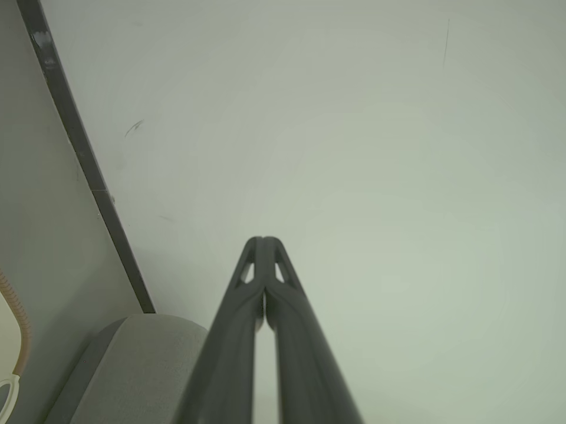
Q1. How far does the camera sit from point [129, 126]? [centimeters] Return JSON.
A1. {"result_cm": 70.0}

Q2. Tell me if point [418, 286] is farther away than point [200, 228]. Return JSON.
A2. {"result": true}

Q3. In the actual world, point [200, 228] is how far from point [293, 176]? [centimeters] Return JSON.
A3. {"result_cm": 31.4}

Q4. Determine the distance from point [353, 186] to point [542, 274]. [centimeters] Return JSON.
A4. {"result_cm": 69.4}

Q5. Estimate the camera's range to point [512, 74]. [centimeters] Return JSON.
A5. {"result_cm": 71.5}

